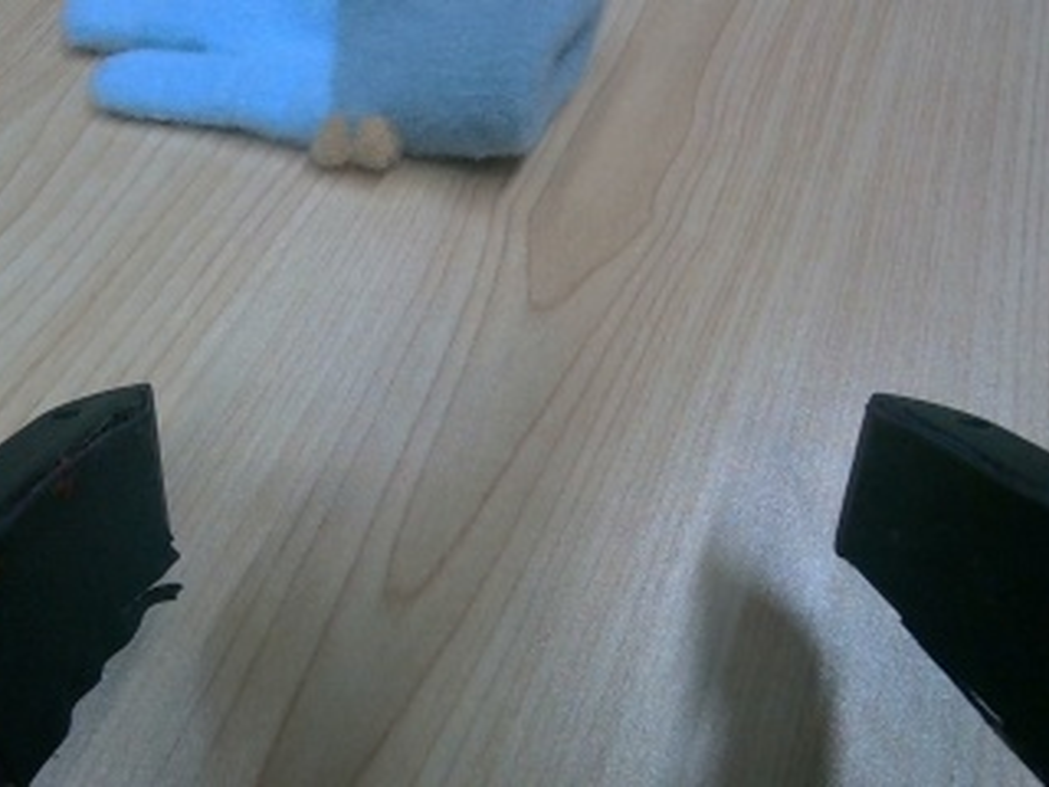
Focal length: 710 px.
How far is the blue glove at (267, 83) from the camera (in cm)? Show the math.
True span: about 11.0 cm
Edges: (93, 83), (575, 83)
Apparent span = 575 - 93 = 482 px
Distance from the camera = focal length * true span / apparent span = 710 * 11.0 / 482 = 16.2 cm
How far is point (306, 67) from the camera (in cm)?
15.6
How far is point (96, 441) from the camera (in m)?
0.075
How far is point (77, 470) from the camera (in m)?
0.071
